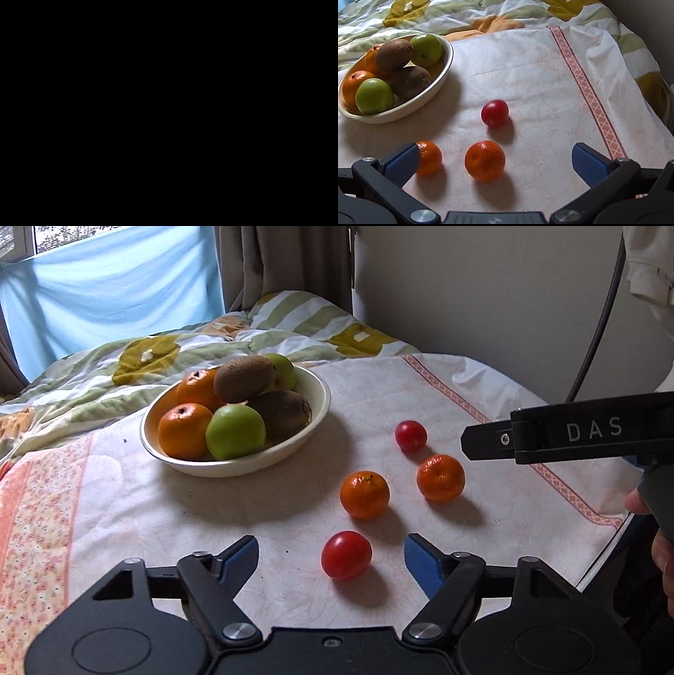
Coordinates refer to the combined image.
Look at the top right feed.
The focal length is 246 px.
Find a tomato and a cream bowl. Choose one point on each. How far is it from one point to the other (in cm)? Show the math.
Tomato: pixel (494, 112), depth ≈ 26.9 cm
Cream bowl: pixel (438, 82), depth ≈ 30.7 cm
Gap across the image ≈ 7.9 cm
Depth gap = 30.7 - 26.9 = 3.8 cm
Total distance = √(gap across the image² + depth gap²) = √(7.9² + 3.8²) = 8.8 cm
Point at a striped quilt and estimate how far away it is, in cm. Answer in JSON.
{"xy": [458, 9], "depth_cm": 89.9}
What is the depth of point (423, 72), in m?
0.32
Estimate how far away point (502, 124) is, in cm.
27.2
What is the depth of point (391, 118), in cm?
29.2
